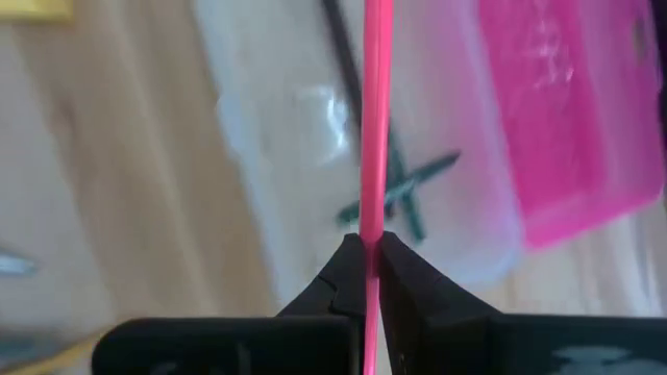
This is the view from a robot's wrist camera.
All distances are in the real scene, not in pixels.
Prompt: Next, the distance between the spot at pixel column 282, row 276 and the spot at pixel column 435, row 210.
Response: 0.099 m

Prompt: If I'm looking through this camera, how far away is the spot at pixel column 315, row 227?
Response: 0.191 m

Prompt: Please tell me whether the spot at pixel column 435, row 210 or the spot at pixel column 537, row 273 is farther from the camera.
Response: the spot at pixel column 537, row 273

Prompt: Say how far the spot at pixel column 58, row 308 is from the spot at pixel column 315, row 227.
Response: 0.128 m

Prompt: distance camera the spot at pixel column 58, row 308
Response: 0.159 m

Prompt: What's the spatial distance between the spot at pixel column 51, row 149 and the spot at pixel column 537, row 273?
Response: 0.298 m

Prompt: i need the depth for the spot at pixel column 282, row 276
Response: 0.187 m

Prompt: I want to know how far the spot at pixel column 51, row 149 is from the camera.
Response: 0.156 m

